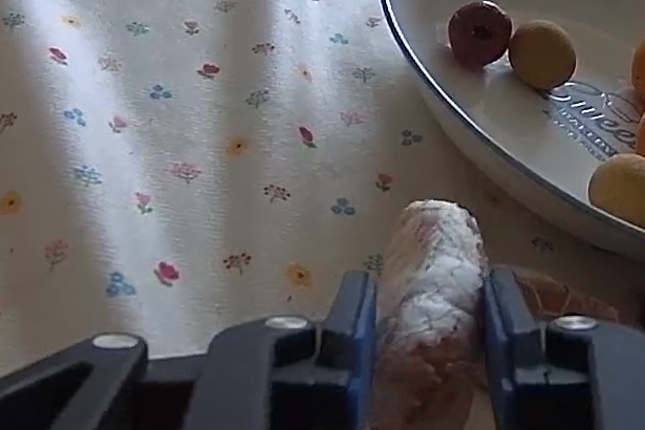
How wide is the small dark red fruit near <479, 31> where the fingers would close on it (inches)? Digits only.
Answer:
1.0
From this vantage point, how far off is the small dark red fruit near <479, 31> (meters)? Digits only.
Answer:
0.297
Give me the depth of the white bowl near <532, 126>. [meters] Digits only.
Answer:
0.292
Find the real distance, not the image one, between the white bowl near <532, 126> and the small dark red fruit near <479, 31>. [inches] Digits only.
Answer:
1.6
